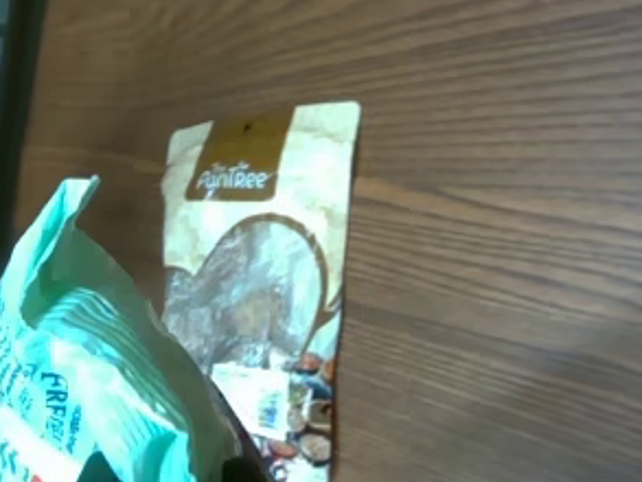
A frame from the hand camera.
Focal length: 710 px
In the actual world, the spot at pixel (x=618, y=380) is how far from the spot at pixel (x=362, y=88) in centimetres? 20.9
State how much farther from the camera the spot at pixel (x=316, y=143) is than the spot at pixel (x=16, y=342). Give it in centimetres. 33.2
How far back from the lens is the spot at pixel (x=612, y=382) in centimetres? 35.1
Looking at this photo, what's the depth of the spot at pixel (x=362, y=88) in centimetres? 43.9
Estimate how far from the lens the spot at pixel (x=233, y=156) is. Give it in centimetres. 46.0
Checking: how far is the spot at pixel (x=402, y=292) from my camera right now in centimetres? 41.2
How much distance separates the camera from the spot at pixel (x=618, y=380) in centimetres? 35.0
